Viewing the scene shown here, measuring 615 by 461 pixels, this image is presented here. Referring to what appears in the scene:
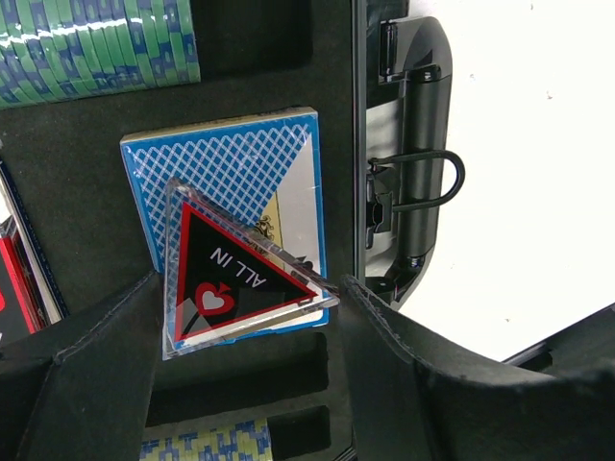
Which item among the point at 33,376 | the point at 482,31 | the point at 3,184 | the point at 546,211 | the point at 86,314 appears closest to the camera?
the point at 33,376

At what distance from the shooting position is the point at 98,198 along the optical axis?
140mm

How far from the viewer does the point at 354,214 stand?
16.9 centimetres

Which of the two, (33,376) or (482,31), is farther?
(482,31)

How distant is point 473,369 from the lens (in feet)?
0.226

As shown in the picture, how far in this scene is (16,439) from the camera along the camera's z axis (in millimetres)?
56

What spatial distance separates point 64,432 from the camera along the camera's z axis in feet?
0.227

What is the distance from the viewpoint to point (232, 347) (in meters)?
0.210

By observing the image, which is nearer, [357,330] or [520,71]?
[357,330]

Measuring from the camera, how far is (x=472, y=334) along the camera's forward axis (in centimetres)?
29.7

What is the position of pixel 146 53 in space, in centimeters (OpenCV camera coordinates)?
(-4.4, -4.9, 11.1)

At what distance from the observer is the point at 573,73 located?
0.736 feet

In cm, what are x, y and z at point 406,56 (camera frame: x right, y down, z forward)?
(3.7, -6.5, 16.0)

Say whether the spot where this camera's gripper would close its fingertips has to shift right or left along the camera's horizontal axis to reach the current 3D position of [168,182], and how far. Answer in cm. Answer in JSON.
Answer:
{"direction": "left", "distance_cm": 2.5}

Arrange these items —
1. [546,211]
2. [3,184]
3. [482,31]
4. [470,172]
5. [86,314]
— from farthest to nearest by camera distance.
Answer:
[546,211] > [470,172] > [482,31] > [3,184] > [86,314]

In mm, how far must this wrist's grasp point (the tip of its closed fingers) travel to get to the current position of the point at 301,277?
19

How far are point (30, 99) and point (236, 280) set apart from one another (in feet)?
0.275

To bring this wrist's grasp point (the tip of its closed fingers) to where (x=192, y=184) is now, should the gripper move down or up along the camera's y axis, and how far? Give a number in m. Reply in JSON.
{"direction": "up", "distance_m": 0.034}

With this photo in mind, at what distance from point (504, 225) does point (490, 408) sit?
0.232 metres

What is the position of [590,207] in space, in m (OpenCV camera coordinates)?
(0.171, -0.014, 0.269)

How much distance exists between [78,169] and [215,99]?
53 millimetres

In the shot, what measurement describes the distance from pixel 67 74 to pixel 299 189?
8.0 centimetres

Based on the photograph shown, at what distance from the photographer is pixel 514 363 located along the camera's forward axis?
1.078 feet

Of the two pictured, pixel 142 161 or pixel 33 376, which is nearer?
pixel 33 376

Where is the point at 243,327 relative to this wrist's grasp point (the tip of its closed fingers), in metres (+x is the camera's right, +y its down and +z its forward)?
(-0.003, 0.017, 0.001)

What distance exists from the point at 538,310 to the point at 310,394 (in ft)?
0.599

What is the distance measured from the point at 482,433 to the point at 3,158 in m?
0.150
